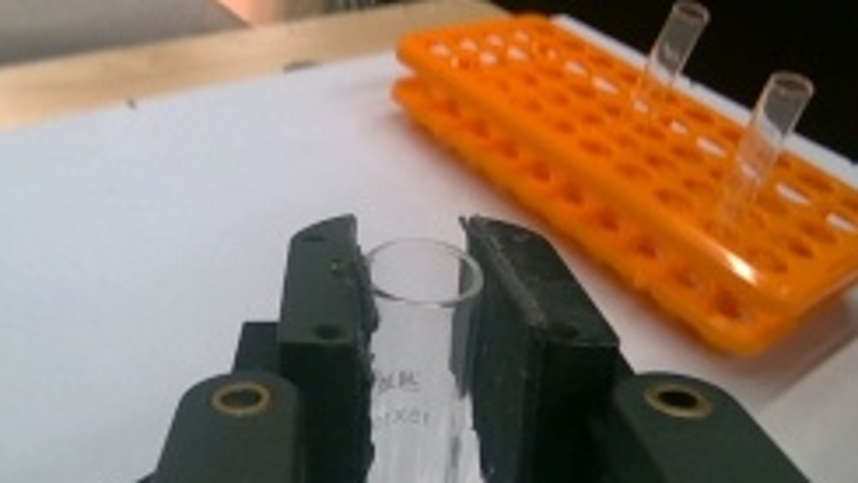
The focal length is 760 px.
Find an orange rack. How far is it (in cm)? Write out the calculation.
Position in the image: (513, 89)
Opposite edges: (400, 50), (834, 294)
Size in the image = √((834 - 400)² + (294 - 50)²) = 498 px
Actual size ≈ 23.7 cm
Depth = focal length × actual size / size in the image = 760 × 23.7 / 498 = 36.2 cm
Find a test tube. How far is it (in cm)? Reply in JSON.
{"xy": [786, 92], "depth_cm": 26.8}
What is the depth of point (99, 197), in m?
0.346
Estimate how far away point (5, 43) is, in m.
1.890
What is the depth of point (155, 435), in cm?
25.2
